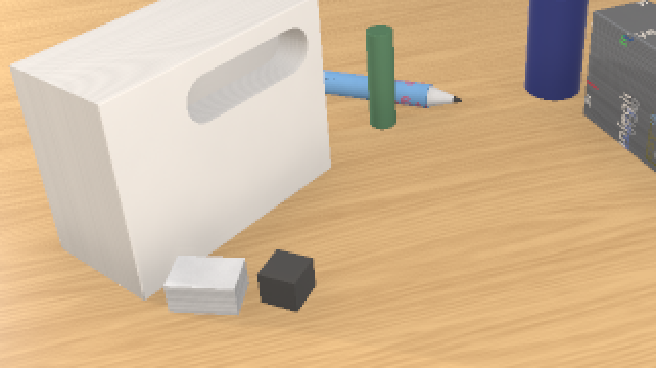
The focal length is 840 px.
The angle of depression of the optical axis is 34°.
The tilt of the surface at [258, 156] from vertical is 0°.
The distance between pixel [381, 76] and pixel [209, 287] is 8 in.
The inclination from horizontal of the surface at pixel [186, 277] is 1°.
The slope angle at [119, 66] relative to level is 0°.
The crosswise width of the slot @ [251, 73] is 1 in.
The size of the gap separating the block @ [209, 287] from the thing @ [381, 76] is 7 in.
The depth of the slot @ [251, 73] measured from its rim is 1 in.
